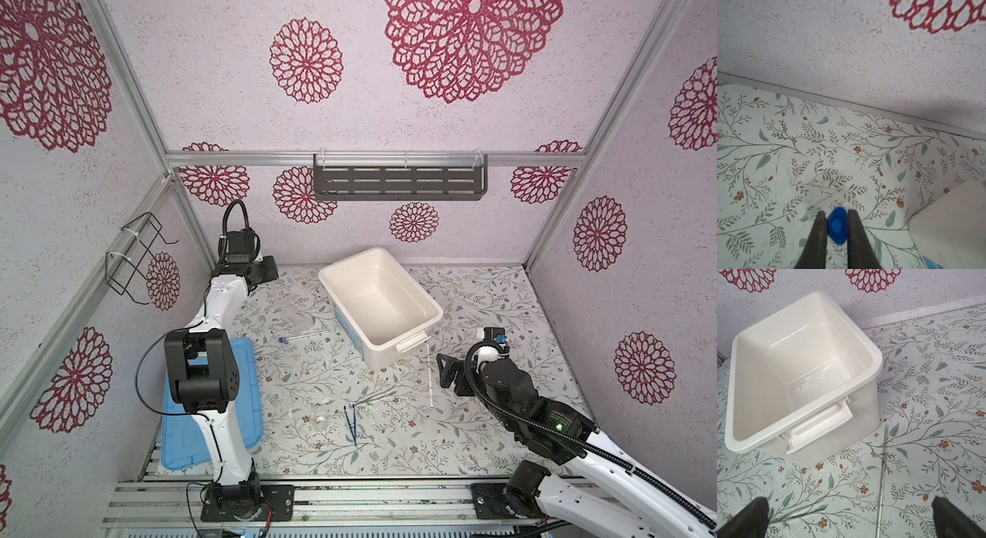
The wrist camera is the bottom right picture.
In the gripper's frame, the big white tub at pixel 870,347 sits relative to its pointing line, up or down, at 5.1 cm up.
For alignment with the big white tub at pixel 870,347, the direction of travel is right.
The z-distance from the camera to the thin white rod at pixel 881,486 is 30.4 cm.
